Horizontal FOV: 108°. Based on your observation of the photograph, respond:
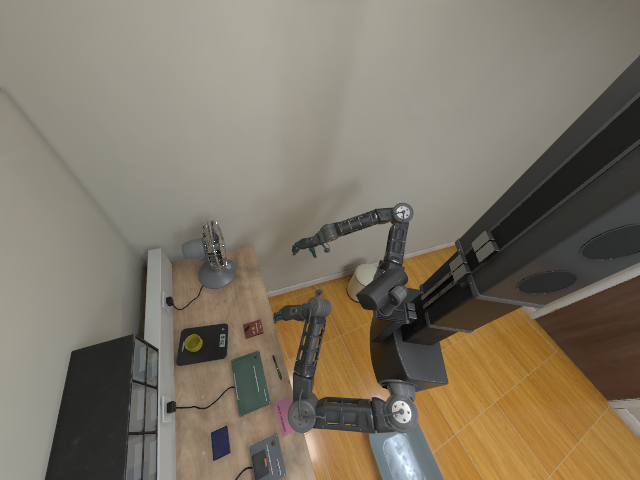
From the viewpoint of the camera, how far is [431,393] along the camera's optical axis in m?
1.959

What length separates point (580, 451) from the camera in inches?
73.19

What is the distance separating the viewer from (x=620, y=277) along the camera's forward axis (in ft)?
6.213

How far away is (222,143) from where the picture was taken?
987 mm

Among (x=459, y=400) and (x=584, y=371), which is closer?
(x=459, y=400)

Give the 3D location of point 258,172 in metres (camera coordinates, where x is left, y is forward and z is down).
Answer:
(0.305, 1.161, -0.334)

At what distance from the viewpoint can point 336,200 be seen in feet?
5.056

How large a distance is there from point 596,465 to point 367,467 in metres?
1.838

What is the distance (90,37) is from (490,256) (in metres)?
1.138

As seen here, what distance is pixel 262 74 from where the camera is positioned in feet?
2.786

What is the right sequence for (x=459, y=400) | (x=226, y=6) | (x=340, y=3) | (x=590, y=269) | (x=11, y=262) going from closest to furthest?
1. (x=590, y=269)
2. (x=11, y=262)
3. (x=226, y=6)
4. (x=340, y=3)
5. (x=459, y=400)

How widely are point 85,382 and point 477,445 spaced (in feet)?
8.092

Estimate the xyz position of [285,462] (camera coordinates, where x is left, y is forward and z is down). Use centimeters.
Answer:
(13.8, 93.5, 88.8)

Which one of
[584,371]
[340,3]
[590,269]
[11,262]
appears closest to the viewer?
[590,269]

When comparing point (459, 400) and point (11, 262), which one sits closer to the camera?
point (11, 262)

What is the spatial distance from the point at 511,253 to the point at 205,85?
1.009m

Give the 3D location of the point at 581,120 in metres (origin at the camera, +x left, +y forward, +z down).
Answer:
(-0.380, 0.340, -0.174)

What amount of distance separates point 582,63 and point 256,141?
1.972m

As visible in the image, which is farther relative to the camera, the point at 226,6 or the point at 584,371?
the point at 584,371

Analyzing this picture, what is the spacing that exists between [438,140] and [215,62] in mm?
1276

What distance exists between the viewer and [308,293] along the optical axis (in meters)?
2.354

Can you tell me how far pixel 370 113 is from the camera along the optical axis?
3.718ft

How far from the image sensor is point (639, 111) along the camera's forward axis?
0.913ft
